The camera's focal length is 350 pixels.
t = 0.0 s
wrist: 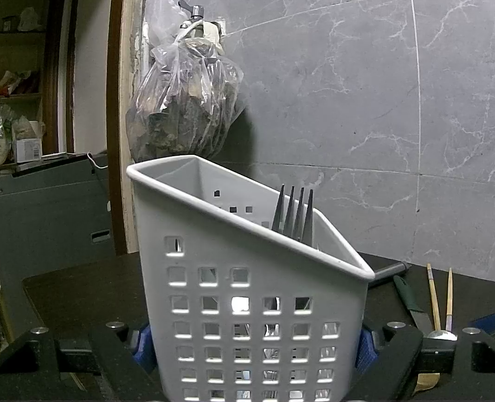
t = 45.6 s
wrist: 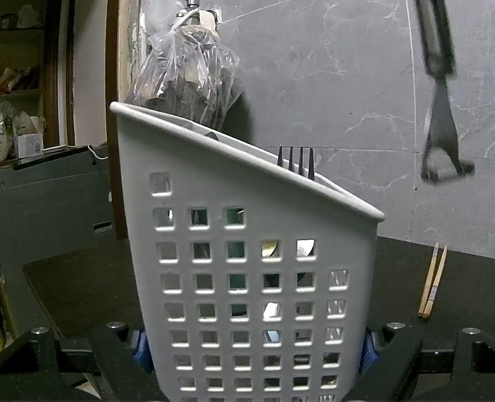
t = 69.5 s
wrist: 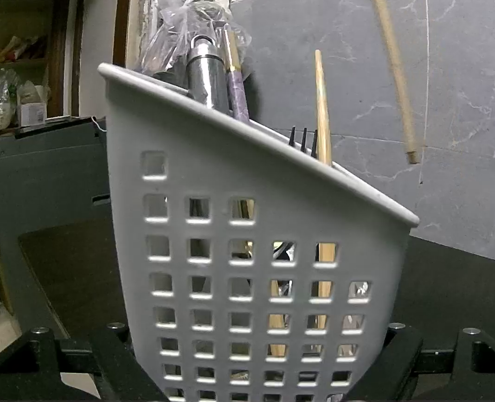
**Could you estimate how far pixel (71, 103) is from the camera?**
Approx. 168.5 cm

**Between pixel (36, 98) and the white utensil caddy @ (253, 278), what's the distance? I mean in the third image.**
Approx. 197.9 cm

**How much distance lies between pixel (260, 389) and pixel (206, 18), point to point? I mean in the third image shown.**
Approx. 63.6 cm

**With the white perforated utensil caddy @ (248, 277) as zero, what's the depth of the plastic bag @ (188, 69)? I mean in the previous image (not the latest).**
Approx. 49.5 cm

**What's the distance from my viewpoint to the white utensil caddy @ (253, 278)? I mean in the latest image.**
Approx. 8.5 cm

